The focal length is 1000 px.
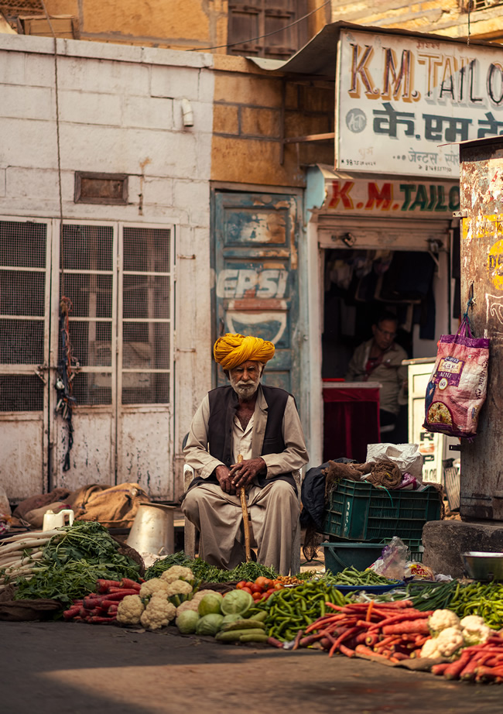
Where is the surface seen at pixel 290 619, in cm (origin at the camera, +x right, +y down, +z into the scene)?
(18, 123, 467)

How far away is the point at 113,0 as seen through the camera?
10.2m

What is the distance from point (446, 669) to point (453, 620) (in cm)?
33

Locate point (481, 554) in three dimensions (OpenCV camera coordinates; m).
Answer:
(1.15, 0.99, 4.98)

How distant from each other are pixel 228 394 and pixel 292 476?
0.69 metres

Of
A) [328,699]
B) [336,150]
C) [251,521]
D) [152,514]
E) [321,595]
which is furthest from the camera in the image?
[336,150]

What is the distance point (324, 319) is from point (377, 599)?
7358mm

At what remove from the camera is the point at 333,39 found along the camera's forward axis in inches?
360

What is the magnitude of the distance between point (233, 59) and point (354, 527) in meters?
5.48

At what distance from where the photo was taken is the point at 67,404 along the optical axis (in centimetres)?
933

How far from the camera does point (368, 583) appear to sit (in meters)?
5.24

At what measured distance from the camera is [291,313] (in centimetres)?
1012

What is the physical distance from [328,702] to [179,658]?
3.09ft

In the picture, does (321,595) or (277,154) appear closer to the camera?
(321,595)

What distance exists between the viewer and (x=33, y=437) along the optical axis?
30.3 feet

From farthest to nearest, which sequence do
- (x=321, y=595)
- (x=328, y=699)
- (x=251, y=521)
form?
(x=251, y=521)
(x=321, y=595)
(x=328, y=699)

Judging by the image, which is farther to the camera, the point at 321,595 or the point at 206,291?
the point at 206,291

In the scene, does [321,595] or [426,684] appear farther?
[321,595]

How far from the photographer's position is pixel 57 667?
4039mm

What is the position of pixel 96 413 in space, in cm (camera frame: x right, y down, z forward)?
(-147, 54, 945)

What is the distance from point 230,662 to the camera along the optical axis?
4.22m

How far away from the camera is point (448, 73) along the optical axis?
31.3 ft

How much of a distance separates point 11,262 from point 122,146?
5.10 ft
